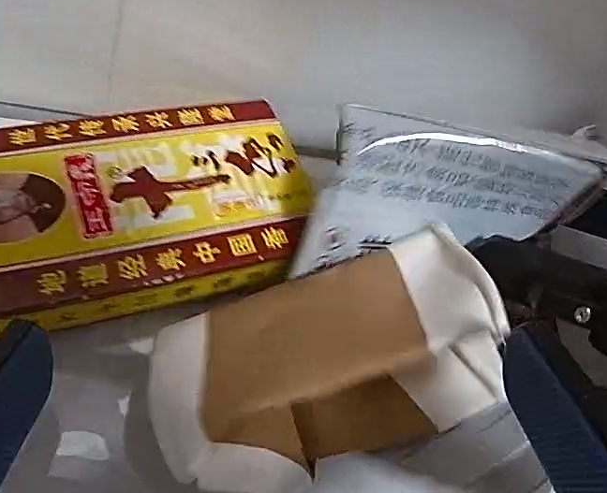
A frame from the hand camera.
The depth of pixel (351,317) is 130 mm.
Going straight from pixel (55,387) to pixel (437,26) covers 148 mm.
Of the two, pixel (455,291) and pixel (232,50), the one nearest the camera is pixel (455,291).
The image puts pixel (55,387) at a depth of 141 mm.
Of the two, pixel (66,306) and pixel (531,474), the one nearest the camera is pixel (66,306).
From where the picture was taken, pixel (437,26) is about 159 mm away.
